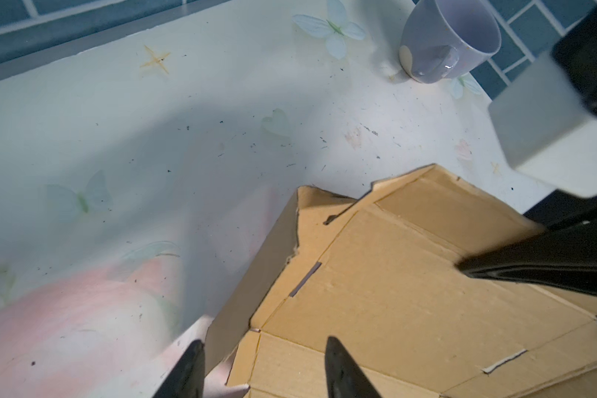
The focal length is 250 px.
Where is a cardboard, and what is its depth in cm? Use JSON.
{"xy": [448, 339], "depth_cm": 19.9}
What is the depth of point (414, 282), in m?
0.17
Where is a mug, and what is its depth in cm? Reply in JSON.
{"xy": [451, 38], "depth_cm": 30.1}
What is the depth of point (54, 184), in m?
0.20
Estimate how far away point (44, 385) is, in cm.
16.6
